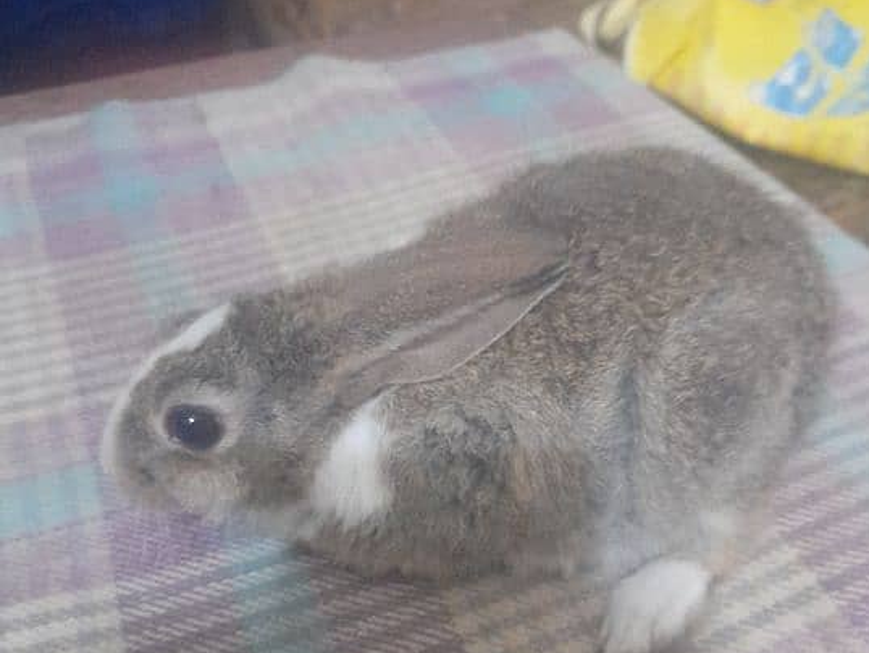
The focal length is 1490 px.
- Depth to the rabbit at (509, 393), please. Reply in plain English.
- Roughly 18.0 inches.
